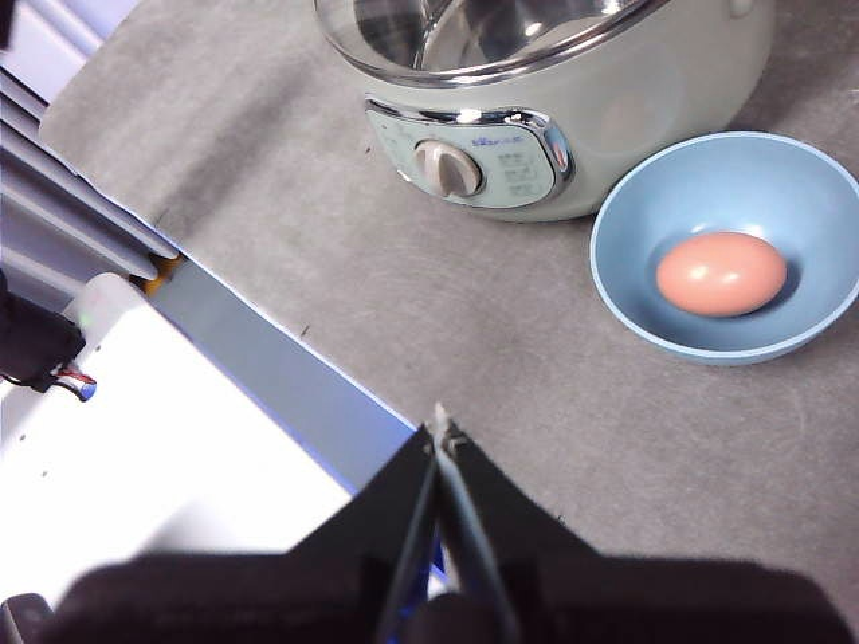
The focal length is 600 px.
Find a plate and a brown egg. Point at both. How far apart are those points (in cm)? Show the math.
Plate: at (632, 275), depth ~ 32.7 cm
Brown egg: at (721, 273), depth ~ 29.5 cm
Difference in the image plane ~ 3.3 cm
Depth difference = 32.7 - 29.5 = 3.2 cm
Straight-line distance = sqrt(difference in the image plane**2 + depth difference**2) = sqrt(3.3**2 + 3.2**2) = 4.6 cm
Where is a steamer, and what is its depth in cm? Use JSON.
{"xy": [671, 95], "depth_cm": 29.3}
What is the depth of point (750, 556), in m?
0.273
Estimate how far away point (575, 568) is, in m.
0.057
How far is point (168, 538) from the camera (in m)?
0.396
